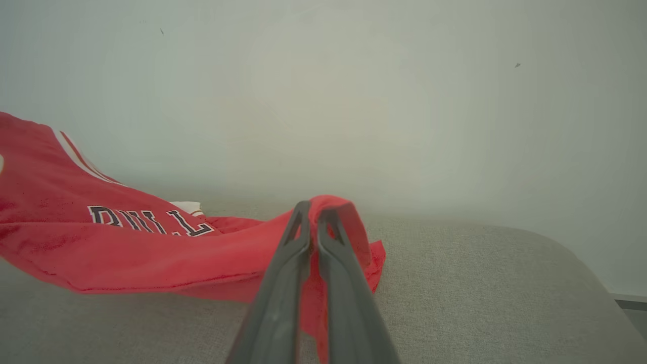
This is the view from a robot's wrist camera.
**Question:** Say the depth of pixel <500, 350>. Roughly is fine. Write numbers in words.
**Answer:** twenty-three centimetres

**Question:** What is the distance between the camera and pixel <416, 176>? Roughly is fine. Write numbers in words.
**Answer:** fifty centimetres

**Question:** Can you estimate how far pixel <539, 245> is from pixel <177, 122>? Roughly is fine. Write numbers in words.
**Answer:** seventy-two centimetres

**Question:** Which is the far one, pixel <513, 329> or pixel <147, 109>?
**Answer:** pixel <147, 109>

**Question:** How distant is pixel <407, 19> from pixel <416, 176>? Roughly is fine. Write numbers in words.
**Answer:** twenty-seven centimetres

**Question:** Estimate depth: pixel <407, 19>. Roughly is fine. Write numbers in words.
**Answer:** thirty-six centimetres

